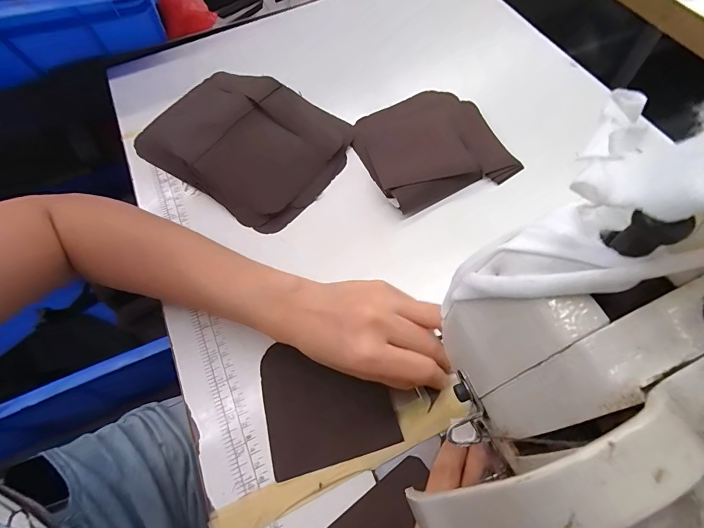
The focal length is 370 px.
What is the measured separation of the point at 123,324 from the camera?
2.197 ft

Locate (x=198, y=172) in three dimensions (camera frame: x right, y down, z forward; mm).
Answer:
(-153, -91, 369)

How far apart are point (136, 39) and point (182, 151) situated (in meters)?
0.24

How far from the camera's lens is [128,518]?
1.223ft

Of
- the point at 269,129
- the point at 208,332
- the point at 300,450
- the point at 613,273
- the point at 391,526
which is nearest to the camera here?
the point at 613,273

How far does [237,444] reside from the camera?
10.82 inches

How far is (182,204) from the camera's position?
38.5 centimetres

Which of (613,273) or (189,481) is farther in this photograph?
(189,481)

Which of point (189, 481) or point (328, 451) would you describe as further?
point (189, 481)

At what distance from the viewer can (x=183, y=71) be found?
486mm

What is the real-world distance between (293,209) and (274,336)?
0.466ft

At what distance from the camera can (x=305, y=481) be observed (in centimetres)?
26.0

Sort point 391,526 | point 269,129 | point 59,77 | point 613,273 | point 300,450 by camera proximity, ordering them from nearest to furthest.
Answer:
point 613,273
point 391,526
point 300,450
point 269,129
point 59,77

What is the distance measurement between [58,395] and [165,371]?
0.437ft

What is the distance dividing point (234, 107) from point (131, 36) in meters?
0.22

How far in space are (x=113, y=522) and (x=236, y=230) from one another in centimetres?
31.0

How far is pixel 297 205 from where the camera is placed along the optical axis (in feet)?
1.21

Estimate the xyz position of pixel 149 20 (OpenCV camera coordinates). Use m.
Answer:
(-0.253, -0.303, 0.463)

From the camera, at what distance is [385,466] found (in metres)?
0.26

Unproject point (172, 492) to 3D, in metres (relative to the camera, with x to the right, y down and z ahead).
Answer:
(-0.194, 0.248, 0.402)

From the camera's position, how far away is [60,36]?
451 millimetres

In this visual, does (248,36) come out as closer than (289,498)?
No

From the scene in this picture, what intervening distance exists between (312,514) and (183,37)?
22.62 inches
